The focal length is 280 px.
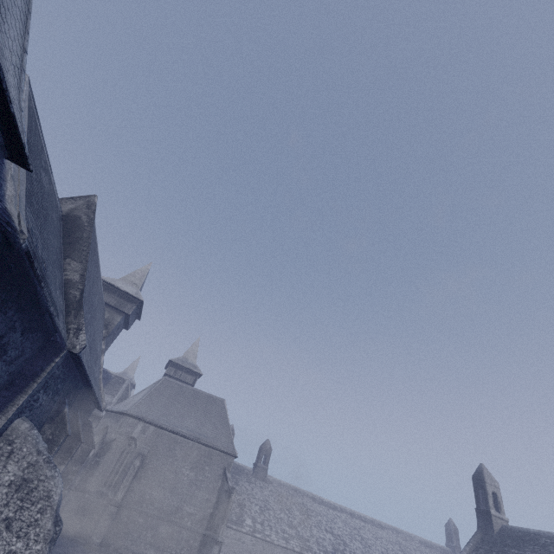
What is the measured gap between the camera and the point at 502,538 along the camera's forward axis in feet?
66.6

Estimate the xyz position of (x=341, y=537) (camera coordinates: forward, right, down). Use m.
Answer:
(36.06, 8.40, 33.98)

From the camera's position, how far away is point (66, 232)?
1219 centimetres

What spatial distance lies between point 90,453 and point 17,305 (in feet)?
64.6

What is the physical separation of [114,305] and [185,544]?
727 inches

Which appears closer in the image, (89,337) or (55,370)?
(55,370)

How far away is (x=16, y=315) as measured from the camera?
7359 millimetres

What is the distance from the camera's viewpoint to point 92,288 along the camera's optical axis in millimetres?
14922

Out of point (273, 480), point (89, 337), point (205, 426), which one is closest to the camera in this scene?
point (89, 337)

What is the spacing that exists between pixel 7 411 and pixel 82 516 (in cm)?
1728

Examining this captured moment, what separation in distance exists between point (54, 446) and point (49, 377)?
4057mm

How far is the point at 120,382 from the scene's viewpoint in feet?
102

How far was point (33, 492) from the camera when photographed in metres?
8.12

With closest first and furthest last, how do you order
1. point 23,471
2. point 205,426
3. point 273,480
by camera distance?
point 23,471
point 205,426
point 273,480

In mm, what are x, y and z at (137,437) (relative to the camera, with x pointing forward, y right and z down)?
(22734, -11474, 13179)

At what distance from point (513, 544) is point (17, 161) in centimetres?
3290

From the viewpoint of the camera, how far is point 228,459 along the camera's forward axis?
925 inches

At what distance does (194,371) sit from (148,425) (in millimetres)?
11178

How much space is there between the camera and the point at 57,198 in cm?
1176

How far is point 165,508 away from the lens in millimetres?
20672

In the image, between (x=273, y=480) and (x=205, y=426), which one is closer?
(x=205, y=426)

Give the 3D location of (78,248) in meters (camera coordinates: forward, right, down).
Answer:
(12.01, -8.61, -1.26)

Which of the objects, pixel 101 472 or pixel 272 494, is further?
pixel 272 494
